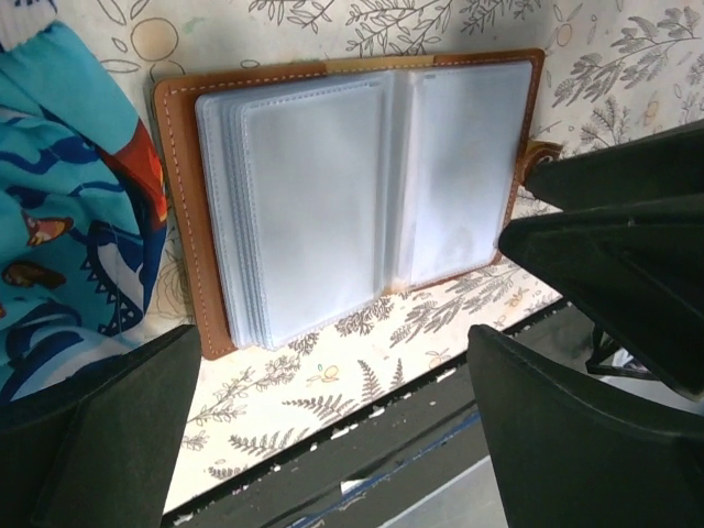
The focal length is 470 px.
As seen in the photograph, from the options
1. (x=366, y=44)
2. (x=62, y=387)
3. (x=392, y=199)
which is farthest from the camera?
(x=392, y=199)

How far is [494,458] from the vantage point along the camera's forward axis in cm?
12.5

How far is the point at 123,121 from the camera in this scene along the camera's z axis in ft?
0.379

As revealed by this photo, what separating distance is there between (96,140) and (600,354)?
0.376m

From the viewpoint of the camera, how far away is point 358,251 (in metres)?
0.186

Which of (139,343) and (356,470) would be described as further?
(356,470)

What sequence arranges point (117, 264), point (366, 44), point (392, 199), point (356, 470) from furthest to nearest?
point (356, 470) > point (392, 199) > point (366, 44) > point (117, 264)

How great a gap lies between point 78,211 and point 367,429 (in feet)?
0.669

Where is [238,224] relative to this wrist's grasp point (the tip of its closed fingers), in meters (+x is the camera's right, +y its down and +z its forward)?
(-0.032, -0.033, 0.004)

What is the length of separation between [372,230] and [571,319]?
22.0cm

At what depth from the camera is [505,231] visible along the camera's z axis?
17.3 cm

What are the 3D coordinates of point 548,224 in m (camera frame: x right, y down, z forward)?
(0.067, -0.013, 0.163)

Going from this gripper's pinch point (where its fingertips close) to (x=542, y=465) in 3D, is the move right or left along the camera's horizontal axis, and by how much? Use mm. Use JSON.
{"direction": "right", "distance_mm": 44}

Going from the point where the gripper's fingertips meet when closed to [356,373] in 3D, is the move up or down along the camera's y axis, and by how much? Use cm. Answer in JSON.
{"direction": "down", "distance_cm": 3.7}

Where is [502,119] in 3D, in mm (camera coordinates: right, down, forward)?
(63, -61, 200)

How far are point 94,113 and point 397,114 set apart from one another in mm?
100

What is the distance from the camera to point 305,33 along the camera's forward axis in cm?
15.2

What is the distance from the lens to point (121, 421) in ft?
0.305

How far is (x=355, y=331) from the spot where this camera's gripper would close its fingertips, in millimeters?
84

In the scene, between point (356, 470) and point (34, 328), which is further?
point (356, 470)

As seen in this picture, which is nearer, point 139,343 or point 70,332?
point 70,332

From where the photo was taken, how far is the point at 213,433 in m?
0.213

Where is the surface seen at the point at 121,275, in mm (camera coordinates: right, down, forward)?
(-68, 3, 138)

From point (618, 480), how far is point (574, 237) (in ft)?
0.338

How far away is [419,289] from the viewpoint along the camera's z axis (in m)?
0.242

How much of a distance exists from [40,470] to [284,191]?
10.6cm

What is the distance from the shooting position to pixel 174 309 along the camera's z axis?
174mm
